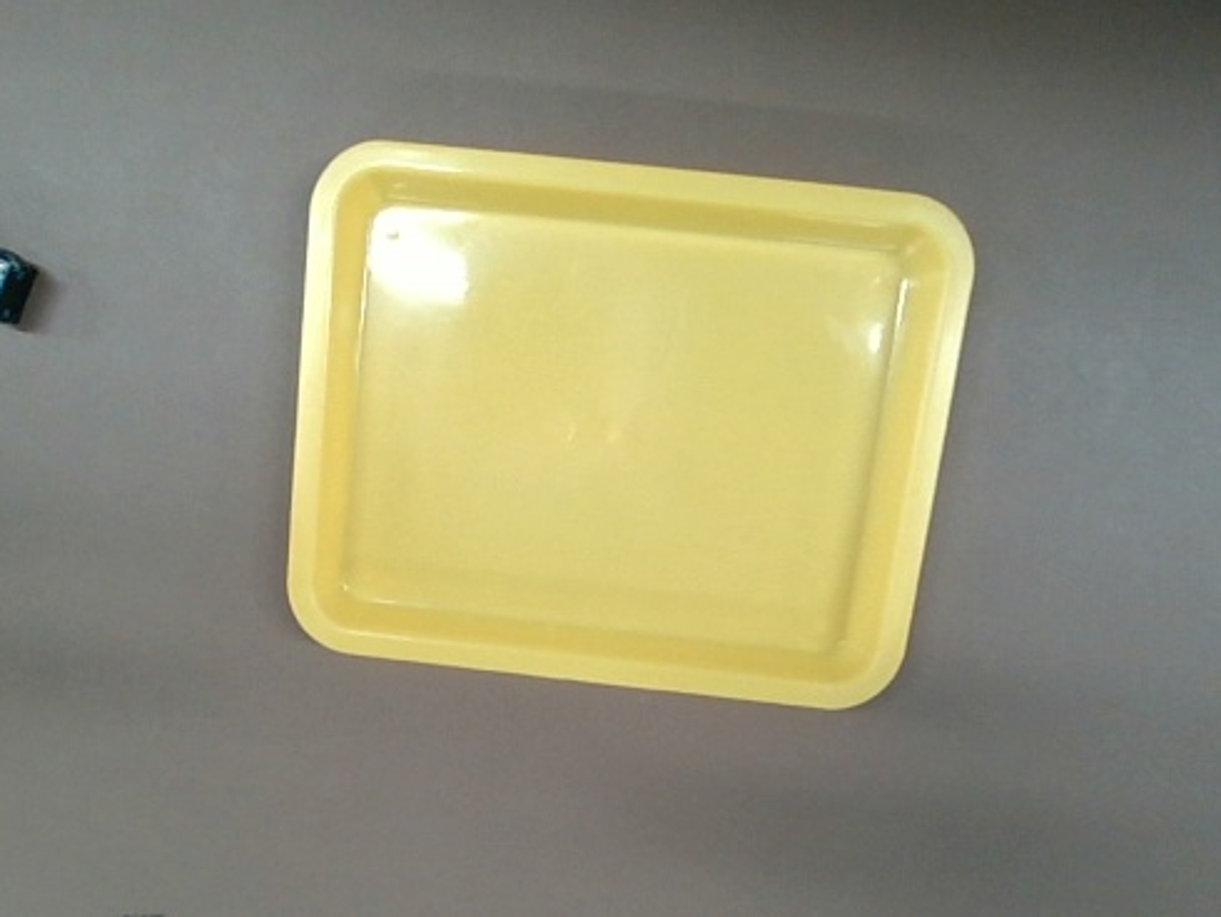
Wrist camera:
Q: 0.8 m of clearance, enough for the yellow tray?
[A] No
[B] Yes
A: [B] Yes
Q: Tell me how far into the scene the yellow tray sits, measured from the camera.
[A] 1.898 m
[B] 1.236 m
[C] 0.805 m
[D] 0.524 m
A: [D] 0.524 m
